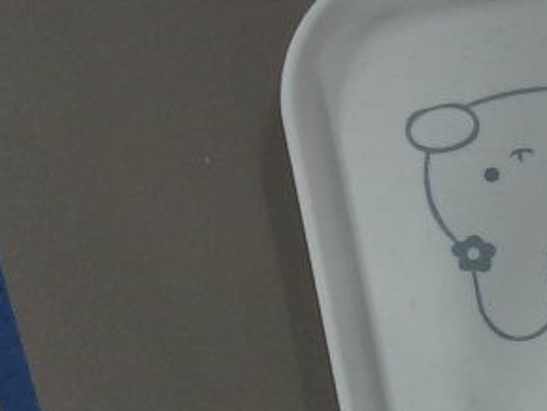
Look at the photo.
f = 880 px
Prompt: I'd like to know the distance between the surface at column 438, row 404 and the surface at column 287, row 25. Give it in cm. A rough figure will do.
Response: 11 cm.

Prompt: What's the distance from my viewpoint to the surface at column 287, row 25? Give it in cm. A rough figure will do.
Response: 23 cm.

Prompt: i need the depth for the surface at column 287, row 185
Give it in cm. A rough figure will do.
Response: 23 cm.

Prompt: Looking at this photo, what's the depth of the surface at column 417, row 378? Give it in cm. A rough figure will do.
Response: 22 cm.

